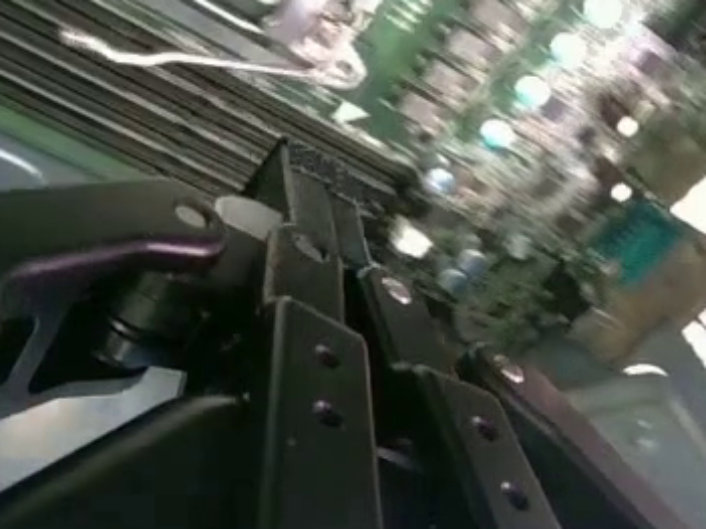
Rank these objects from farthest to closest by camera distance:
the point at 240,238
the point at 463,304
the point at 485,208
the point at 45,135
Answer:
the point at 463,304 > the point at 485,208 > the point at 45,135 > the point at 240,238

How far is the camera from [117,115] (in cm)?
21.5

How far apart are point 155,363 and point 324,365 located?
0.03m

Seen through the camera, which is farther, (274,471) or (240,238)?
(240,238)

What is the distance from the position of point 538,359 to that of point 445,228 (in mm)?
62

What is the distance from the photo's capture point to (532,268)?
27.3 centimetres

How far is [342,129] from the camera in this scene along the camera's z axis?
230 mm

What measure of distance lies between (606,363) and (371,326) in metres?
0.16

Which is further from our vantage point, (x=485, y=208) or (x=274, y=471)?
(x=485, y=208)

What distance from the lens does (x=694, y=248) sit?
252 millimetres

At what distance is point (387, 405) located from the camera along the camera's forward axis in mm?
110

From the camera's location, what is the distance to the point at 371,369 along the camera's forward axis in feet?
0.37

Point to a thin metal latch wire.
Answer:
(214, 57)

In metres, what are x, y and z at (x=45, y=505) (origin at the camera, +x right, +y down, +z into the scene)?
(-0.026, 0.021, 0.066)

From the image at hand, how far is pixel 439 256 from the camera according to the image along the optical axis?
10.36 inches

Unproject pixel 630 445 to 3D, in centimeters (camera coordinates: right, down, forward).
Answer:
(7.2, 4.7, 22.0)

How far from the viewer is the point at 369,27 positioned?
0.21 meters
